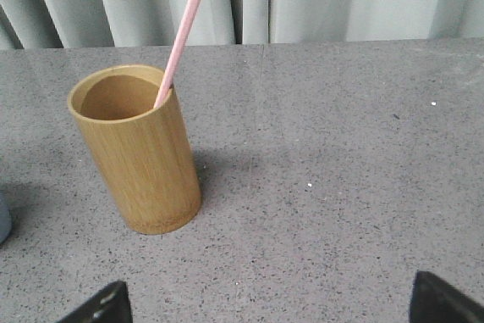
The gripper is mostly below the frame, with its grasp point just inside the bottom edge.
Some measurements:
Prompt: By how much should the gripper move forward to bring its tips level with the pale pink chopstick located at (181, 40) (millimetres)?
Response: Roughly 213 millimetres.

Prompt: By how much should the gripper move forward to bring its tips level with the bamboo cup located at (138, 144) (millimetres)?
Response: Roughly 201 millimetres.

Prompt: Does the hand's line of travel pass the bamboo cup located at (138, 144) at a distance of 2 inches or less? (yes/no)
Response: No.

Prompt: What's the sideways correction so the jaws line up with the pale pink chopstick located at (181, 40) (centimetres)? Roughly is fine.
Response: Left by 6 centimetres.

